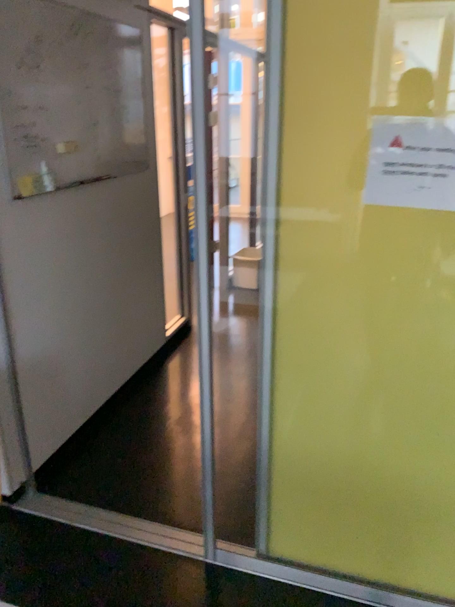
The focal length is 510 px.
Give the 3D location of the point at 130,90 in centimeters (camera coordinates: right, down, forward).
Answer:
(-52, -112, 275)

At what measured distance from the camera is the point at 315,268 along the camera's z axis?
1.50 meters

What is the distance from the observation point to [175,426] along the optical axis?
275 centimetres

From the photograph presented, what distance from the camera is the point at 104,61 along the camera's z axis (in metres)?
2.46

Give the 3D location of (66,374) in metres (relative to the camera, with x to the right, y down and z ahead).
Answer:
(-0.78, 0.38, 2.47)

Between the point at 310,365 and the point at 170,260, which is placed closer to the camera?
the point at 310,365

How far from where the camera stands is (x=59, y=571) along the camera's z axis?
188 centimetres

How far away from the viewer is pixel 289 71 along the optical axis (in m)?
1.34

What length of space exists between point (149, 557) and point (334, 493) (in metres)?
0.77

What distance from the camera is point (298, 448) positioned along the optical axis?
172 cm

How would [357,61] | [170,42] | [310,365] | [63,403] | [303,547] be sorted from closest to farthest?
[357,61]
[310,365]
[303,547]
[63,403]
[170,42]

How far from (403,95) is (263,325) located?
0.76 m

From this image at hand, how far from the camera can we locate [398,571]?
1.76 meters

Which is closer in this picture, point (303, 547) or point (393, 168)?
point (393, 168)

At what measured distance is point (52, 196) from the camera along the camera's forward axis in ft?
7.31

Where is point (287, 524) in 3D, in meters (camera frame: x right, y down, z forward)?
(0.22, 0.83, 1.84)

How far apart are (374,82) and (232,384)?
2.18 m

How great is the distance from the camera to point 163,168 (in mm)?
3328

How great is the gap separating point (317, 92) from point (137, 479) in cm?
184

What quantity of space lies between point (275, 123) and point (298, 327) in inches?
24.0

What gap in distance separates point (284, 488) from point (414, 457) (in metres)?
0.47

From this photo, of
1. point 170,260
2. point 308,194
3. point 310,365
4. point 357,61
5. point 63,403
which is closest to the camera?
point 357,61

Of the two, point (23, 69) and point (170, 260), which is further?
point (170, 260)
